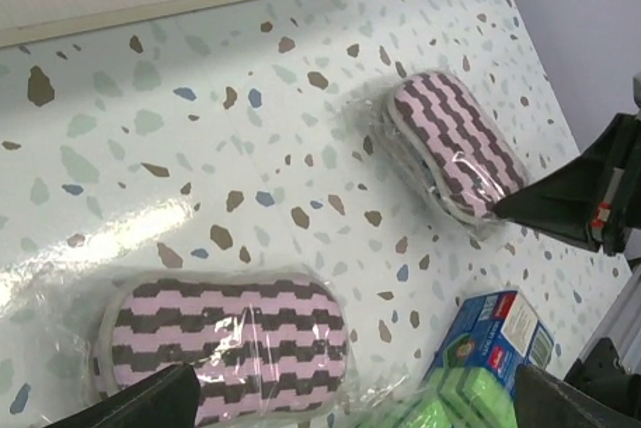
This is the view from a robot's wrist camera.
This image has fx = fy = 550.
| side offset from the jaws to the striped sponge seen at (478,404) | right 3.4 inches |
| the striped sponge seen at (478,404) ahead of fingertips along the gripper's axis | 5.5 inches |
